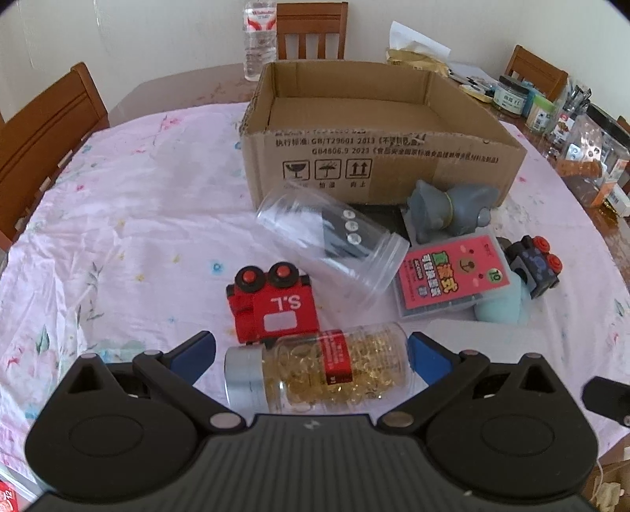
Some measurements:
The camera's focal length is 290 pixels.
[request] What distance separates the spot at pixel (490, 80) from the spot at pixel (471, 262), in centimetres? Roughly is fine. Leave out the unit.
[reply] 132
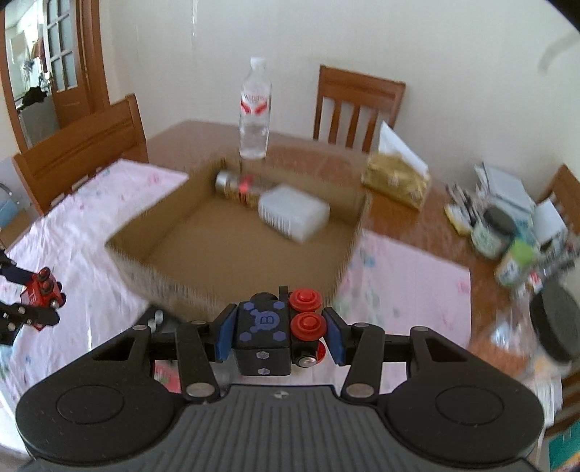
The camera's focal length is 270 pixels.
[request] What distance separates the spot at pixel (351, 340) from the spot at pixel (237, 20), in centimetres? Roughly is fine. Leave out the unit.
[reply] 149
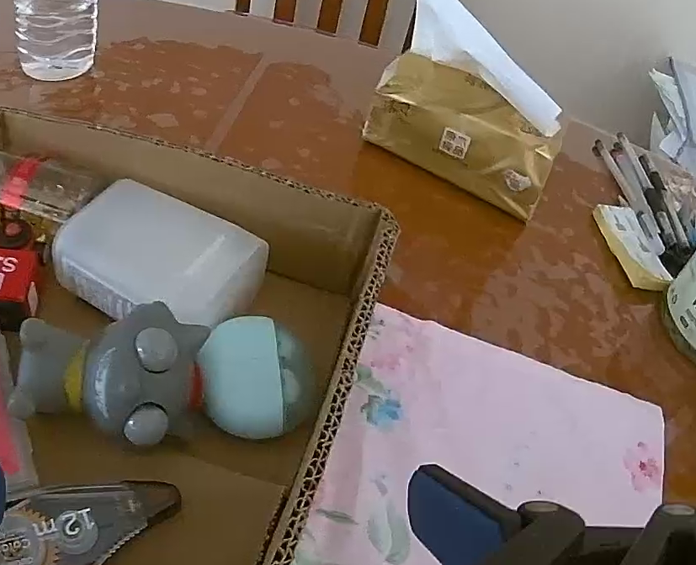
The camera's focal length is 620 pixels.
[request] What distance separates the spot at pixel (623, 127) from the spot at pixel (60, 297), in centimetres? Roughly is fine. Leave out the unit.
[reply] 124
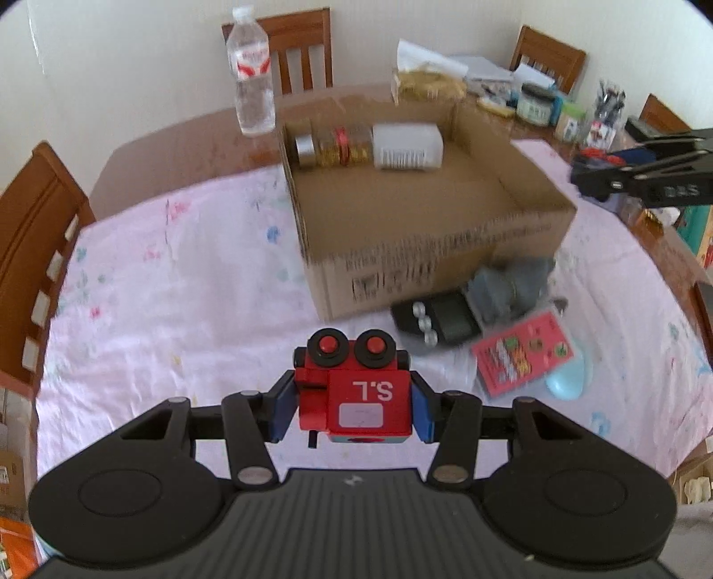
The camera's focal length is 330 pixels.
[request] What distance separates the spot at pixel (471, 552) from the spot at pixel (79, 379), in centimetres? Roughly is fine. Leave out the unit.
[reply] 35
